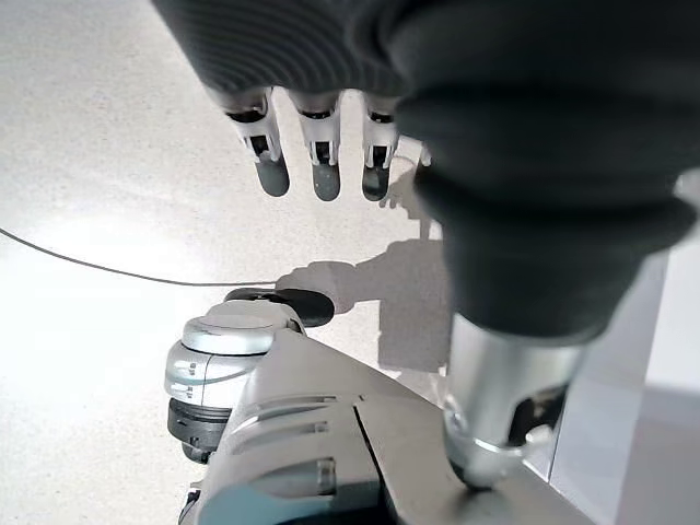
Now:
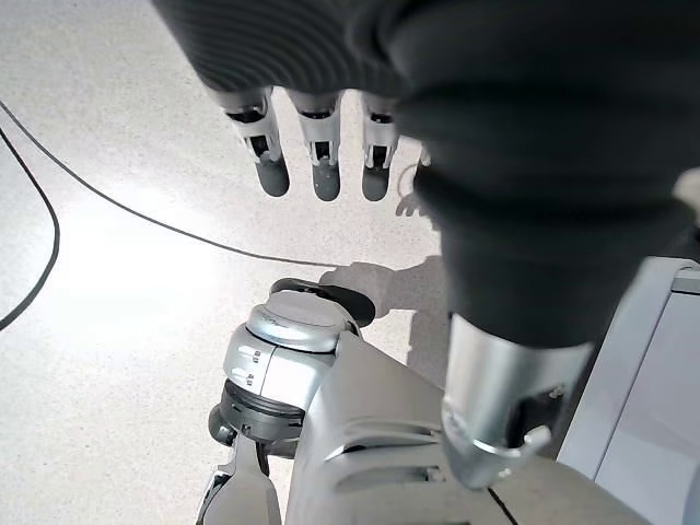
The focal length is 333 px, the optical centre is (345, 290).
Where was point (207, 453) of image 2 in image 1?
[185, 477]
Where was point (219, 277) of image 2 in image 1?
[167, 298]
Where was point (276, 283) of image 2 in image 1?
[227, 296]
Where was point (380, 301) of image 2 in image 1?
[337, 297]
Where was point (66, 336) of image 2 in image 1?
[15, 383]
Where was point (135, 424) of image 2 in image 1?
[104, 462]
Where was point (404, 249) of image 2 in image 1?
[352, 243]
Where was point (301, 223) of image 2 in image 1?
[244, 232]
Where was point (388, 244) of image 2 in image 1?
[336, 239]
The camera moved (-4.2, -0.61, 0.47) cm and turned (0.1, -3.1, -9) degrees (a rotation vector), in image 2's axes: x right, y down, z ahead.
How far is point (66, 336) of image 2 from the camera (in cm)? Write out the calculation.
Match in image 1: (15, 383)
Lens distortion: small
With the camera's turn undone = (15, 383) rotated by (-0.1, 3.1, 9) degrees = (39, 330)
Shift in x = 39 − 66 = -27 px
Pixels from centre = 39 − 345 = -306 px
Depth = (focal length × move right − pixels from centre × move ahead) / shift = (333 × (-4.2) − (-306) × 0.47) / (-27) = (-1398.6 − (-143.82)) / (-27) = -1254.78 / (-27) = 46.5 cm
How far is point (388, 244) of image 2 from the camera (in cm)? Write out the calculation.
Match in image 1: (336, 239)
Lens distortion: small
With the camera's turn undone = (336, 239) rotated by (-0.1, 3.1, 9) degrees = (362, 240)
Shift in x = 362 − 388 = -26 px
Pixels from centre = 362 − 345 = 17 px
Depth = (focal length × move right − pixels from centre × move ahead) / shift = (333 × (-4.2) − 17 × 0.47) / (-26) = (-1398.6 − 7.99) / (-26) = -1406.59 / (-26) = 54.1 cm
